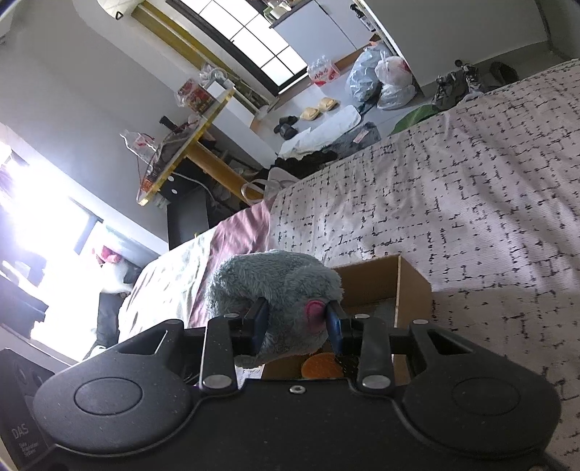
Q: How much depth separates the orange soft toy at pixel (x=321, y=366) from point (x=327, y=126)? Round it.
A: 5 feet, approximately.
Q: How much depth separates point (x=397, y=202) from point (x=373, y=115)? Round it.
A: 3 feet, approximately.
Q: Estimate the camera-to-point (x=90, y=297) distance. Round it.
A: 6 feet from the camera.
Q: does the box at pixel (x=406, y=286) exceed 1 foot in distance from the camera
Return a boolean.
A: false
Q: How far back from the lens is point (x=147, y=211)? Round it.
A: I'd estimate 5 feet.
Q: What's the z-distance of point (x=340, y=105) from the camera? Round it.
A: 6 feet or so.
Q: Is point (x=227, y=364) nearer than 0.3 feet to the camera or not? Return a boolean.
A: true
